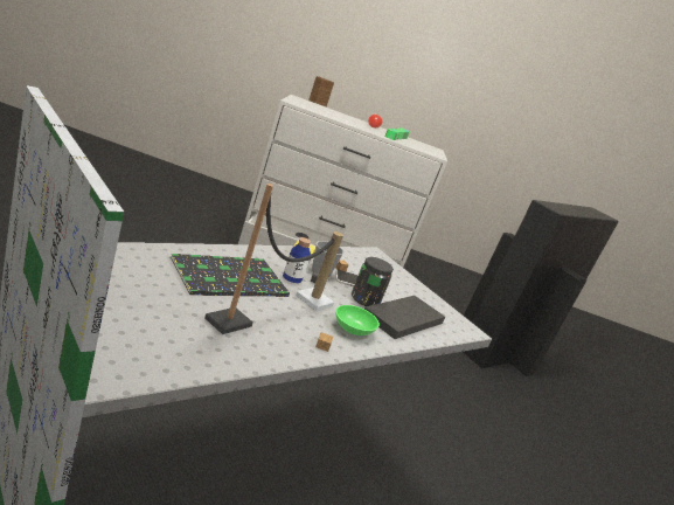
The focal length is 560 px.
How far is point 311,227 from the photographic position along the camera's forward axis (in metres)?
2.588

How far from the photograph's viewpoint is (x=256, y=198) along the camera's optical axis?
2611 millimetres

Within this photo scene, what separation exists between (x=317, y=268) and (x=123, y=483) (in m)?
0.758

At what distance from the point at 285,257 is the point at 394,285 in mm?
524

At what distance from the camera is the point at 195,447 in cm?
167.3

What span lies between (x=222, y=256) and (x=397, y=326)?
474 millimetres

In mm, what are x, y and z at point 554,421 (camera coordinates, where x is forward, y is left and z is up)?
(2466, -962, -748)

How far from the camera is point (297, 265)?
4.684ft

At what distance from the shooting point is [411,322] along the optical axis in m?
1.412

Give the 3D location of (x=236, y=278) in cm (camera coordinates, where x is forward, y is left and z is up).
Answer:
(134.4, 24.0, -6.3)

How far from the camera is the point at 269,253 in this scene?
5.123 ft

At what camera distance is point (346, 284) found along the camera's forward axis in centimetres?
153.8

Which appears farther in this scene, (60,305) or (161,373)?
(161,373)

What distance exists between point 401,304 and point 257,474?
0.676 metres

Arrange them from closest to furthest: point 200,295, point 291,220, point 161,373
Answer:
1. point 161,373
2. point 200,295
3. point 291,220

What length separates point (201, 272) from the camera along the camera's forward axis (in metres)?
1.314

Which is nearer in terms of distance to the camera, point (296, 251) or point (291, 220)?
point (296, 251)
